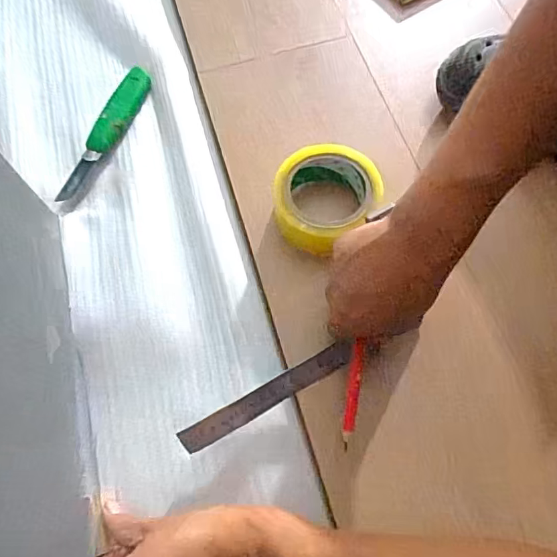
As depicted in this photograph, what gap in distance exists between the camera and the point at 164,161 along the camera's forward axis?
540mm

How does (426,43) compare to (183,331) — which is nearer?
(183,331)

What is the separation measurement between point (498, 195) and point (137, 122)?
16.31 inches

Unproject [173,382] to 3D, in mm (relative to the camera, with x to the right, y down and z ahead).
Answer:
(-100, 100, 456)

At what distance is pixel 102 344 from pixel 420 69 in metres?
0.50

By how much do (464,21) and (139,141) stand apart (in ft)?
1.45

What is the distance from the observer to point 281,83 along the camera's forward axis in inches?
23.43

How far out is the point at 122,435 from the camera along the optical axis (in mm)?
422

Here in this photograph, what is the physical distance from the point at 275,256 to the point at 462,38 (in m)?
0.40

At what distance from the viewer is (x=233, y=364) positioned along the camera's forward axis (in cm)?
45.7

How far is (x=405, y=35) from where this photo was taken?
1.990 ft

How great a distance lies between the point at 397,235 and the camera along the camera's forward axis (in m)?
0.34

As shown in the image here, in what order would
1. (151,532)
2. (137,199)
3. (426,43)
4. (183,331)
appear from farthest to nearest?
1. (426,43)
2. (137,199)
3. (183,331)
4. (151,532)

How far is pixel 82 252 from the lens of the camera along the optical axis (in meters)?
0.50

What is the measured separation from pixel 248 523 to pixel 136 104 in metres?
0.46

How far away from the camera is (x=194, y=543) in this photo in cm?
32.8

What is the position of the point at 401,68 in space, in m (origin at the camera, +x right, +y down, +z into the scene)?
(0.156, -0.267, 0.605)

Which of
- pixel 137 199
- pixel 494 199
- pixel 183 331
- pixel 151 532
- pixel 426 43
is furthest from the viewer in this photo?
pixel 426 43

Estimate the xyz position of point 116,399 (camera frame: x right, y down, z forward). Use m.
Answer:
(-0.150, 0.112, 0.441)

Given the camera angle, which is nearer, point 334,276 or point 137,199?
point 334,276

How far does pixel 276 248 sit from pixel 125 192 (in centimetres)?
18.2

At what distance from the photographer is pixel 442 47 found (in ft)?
2.01
